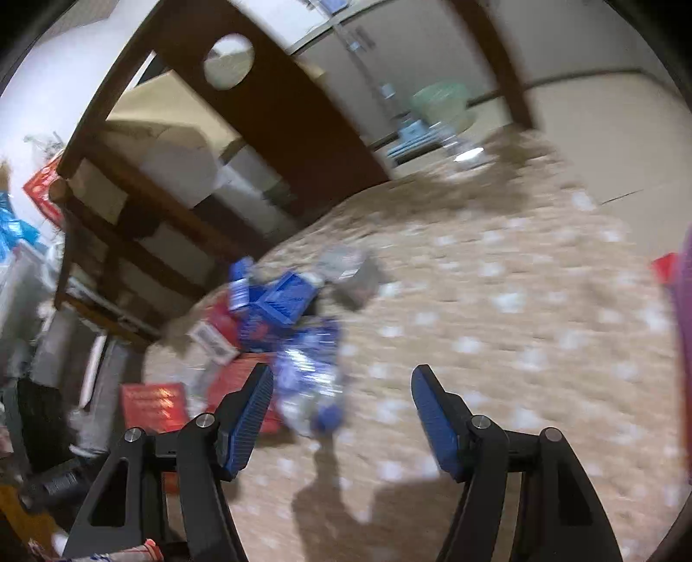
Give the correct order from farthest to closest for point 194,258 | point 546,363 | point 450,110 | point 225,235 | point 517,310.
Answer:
point 450,110 > point 194,258 > point 225,235 > point 517,310 > point 546,363

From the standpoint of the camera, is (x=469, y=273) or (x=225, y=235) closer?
(x=469, y=273)

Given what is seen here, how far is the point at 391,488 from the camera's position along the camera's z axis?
0.12 metres

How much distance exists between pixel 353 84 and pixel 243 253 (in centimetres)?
120.9

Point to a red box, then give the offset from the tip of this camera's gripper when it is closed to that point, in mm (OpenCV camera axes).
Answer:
(153, 406), offset (-159, 55, 40)

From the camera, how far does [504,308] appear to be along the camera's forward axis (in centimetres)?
13.4

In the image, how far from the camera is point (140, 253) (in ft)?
0.97

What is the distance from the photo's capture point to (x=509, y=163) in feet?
0.58

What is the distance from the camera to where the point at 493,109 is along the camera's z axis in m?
0.90

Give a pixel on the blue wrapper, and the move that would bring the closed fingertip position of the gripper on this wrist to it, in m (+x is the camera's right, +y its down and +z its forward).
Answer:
(307, 372), offset (-0.025, 0.015, 0.049)

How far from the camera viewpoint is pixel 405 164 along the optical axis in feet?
3.54

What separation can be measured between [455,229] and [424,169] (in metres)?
0.08

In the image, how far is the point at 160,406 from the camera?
0.566ft

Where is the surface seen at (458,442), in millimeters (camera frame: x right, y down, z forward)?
(36, 45, 67)

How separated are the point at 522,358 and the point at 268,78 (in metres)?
0.27

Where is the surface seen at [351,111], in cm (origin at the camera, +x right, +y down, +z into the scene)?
(5.2, -96.6, 113.2)

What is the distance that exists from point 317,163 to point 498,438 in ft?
0.79

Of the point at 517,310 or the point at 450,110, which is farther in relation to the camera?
the point at 450,110

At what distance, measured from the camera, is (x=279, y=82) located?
0.16m
